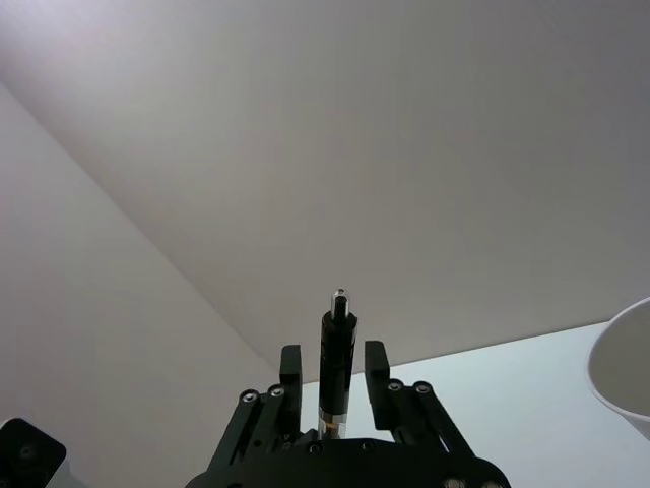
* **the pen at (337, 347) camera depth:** 0.145 m.
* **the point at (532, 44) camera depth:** 0.297 m.
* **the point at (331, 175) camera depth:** 0.483 m.
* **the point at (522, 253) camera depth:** 0.403 m.
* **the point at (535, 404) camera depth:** 0.385 m.
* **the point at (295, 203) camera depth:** 0.546 m.
